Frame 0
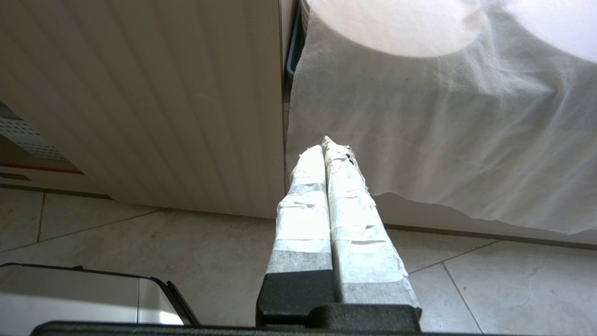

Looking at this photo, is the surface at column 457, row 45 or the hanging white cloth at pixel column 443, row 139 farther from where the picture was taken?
The hanging white cloth at pixel column 443, row 139 is farther.

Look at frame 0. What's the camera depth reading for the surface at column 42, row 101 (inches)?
About 16.3 in from the camera.

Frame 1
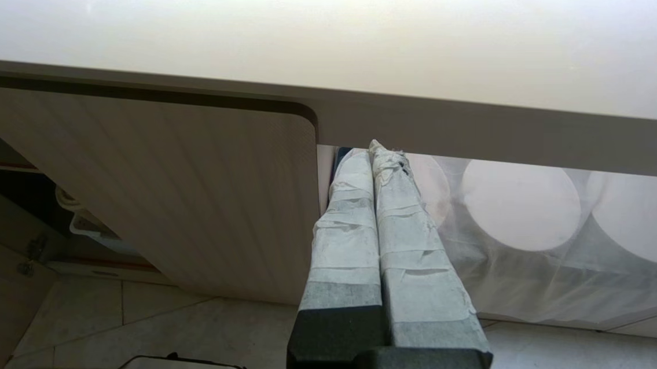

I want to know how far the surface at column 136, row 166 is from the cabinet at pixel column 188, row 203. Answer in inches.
Somewhere around 3.9 in.

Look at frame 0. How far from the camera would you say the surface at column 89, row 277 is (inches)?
Looks like 16.2 in.

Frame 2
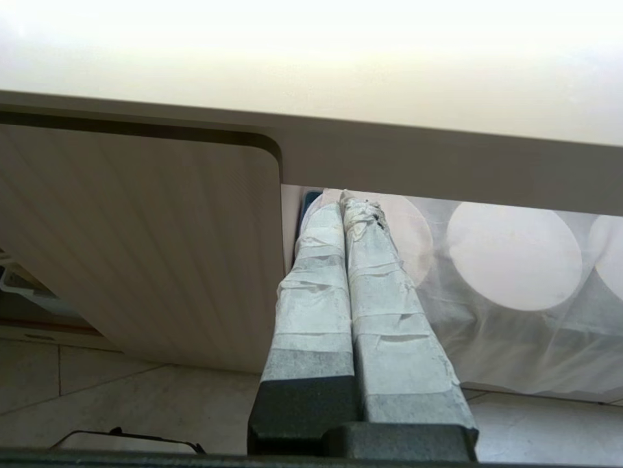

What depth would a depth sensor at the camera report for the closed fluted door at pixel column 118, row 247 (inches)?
Its depth is about 20.6 in.

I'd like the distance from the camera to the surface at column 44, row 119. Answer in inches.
13.7 in from the camera.

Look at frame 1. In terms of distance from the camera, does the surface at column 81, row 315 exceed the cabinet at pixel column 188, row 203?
yes

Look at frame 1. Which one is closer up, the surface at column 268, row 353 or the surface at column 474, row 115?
It's the surface at column 474, row 115.

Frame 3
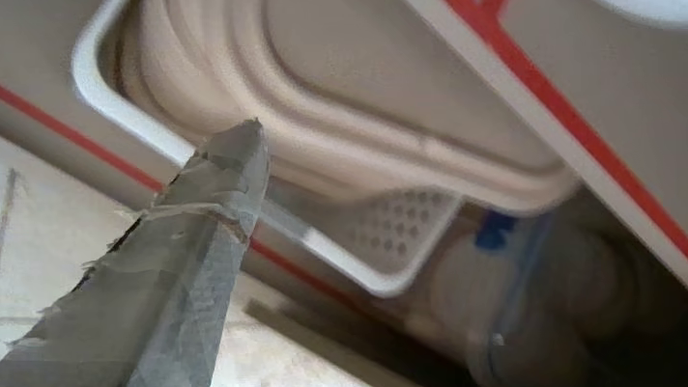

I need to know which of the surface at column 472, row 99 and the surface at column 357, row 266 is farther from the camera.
I think the surface at column 357, row 266.

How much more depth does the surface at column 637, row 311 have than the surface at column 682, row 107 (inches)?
12.7 in farther.

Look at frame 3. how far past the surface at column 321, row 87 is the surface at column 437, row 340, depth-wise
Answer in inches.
Looks like 10.1 in.

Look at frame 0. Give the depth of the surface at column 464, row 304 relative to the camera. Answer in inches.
Estimated at 25.1 in.

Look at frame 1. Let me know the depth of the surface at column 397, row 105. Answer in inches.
It's 13.2 in away.

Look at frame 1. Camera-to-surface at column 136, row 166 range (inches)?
19.0 in or so.

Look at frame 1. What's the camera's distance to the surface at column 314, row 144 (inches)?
Looks like 15.8 in.

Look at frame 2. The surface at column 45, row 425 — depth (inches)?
I'd say 39.4 in.

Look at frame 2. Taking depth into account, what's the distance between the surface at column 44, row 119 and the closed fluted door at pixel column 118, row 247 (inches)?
8.2 in or so.

